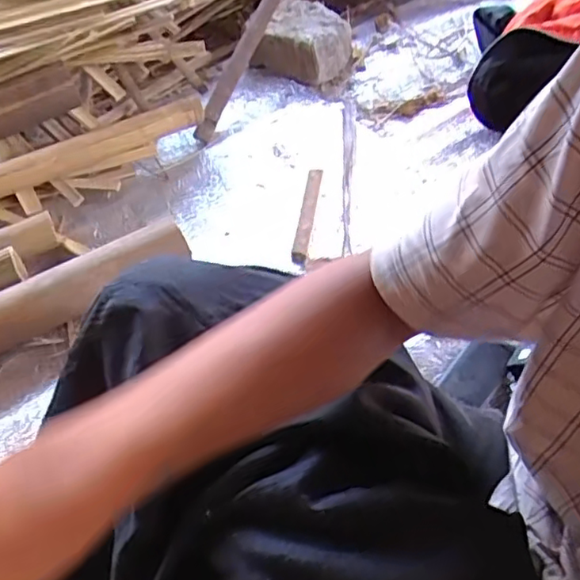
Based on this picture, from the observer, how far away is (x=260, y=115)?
105.4cm

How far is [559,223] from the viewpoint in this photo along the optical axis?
0.302 meters

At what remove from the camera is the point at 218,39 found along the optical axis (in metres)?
1.316

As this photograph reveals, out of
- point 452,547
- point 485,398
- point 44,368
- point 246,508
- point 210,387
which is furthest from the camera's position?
point 44,368

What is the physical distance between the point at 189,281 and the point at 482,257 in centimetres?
26.8

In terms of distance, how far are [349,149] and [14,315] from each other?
54.2 centimetres

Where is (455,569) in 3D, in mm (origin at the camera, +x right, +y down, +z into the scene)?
(101, 170, 373)

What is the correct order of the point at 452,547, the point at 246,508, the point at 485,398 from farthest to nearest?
1. the point at 485,398
2. the point at 246,508
3. the point at 452,547

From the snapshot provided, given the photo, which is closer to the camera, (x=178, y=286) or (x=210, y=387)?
(x=210, y=387)

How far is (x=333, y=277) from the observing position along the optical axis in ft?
1.344

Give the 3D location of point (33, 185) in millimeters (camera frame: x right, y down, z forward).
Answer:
(-370, -152, 886)

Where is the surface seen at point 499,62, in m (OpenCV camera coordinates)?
(0.320, -0.347, 0.937)

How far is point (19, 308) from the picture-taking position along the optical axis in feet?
2.399

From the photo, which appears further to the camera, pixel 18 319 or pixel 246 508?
pixel 18 319

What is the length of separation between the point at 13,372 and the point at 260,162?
473 mm

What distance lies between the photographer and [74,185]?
0.921 m

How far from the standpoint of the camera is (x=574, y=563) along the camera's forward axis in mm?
397

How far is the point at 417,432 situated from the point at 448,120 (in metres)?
0.702

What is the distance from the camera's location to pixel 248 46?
3.495 ft

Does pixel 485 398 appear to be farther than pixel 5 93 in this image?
No

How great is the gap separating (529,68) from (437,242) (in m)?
0.722

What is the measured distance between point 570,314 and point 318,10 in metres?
0.969

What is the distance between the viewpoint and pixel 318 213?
87.3 cm
